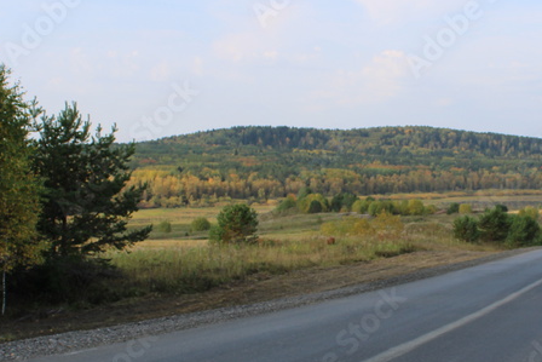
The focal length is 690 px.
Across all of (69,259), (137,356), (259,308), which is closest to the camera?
(137,356)

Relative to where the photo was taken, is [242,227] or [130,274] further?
[242,227]

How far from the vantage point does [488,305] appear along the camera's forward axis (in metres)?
13.9

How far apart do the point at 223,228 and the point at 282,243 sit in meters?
7.95

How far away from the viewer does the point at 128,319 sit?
47.9 feet

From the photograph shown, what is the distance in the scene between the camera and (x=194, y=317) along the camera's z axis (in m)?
13.2

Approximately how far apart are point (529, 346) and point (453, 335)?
4.09 feet

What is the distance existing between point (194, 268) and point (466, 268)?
10564 millimetres

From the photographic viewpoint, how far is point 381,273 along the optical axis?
2390 centimetres

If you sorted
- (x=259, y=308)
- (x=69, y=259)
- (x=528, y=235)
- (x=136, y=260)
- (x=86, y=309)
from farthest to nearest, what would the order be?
(x=528, y=235) → (x=136, y=260) → (x=69, y=259) → (x=86, y=309) → (x=259, y=308)

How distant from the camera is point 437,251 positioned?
37.8 m

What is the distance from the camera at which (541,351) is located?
29.0 ft

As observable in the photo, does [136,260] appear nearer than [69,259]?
No

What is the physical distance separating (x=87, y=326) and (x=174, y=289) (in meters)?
7.09

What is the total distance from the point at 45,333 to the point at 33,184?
532cm

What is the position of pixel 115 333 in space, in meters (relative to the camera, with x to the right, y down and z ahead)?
(-2.36, 2.39, 11.36)

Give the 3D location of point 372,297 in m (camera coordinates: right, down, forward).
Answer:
(2.40, 2.77, 16.26)

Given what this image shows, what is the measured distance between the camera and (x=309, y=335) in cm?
1038

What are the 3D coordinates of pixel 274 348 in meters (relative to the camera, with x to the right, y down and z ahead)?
(0.06, 2.23, 9.33)

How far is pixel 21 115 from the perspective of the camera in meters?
18.2

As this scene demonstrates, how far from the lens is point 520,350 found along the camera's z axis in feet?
29.2

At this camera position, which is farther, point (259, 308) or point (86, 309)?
point (86, 309)

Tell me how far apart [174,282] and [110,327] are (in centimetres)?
895
